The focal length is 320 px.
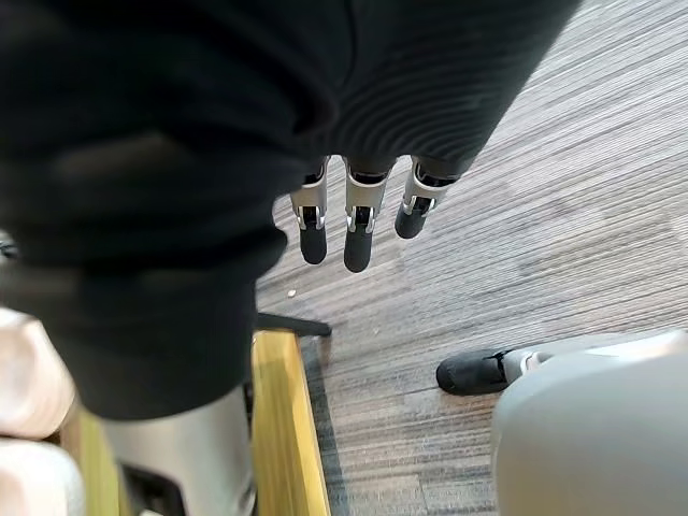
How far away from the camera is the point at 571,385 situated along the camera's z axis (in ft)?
0.416

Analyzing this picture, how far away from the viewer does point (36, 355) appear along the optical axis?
239 millimetres

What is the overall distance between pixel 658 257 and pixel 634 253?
0.027 metres

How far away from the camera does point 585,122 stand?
51.6cm

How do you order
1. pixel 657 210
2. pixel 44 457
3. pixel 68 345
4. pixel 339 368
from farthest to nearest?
1. pixel 339 368
2. pixel 657 210
3. pixel 44 457
4. pixel 68 345

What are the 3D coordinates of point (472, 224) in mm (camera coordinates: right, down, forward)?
(238, -82, 567)

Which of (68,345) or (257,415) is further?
(257,415)

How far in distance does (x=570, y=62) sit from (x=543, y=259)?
1.124 feet

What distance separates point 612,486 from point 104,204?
16.2cm

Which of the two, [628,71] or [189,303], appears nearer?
[189,303]

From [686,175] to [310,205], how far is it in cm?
60.4

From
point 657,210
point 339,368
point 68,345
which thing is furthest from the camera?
point 339,368

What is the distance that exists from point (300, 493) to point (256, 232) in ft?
1.901

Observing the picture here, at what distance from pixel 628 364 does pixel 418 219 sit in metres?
0.099

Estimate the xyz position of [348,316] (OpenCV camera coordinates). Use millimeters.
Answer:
(26, 90, 640)

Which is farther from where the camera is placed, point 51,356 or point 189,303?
point 51,356

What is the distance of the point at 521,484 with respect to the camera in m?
0.130

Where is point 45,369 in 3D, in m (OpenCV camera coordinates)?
(-0.209, 0.071, 0.231)

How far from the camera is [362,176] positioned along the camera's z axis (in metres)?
0.115

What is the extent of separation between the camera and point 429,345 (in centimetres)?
56.2

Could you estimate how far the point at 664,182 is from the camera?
0.456m

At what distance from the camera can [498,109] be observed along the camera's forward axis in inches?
2.76

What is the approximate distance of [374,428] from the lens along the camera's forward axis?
1.897 feet
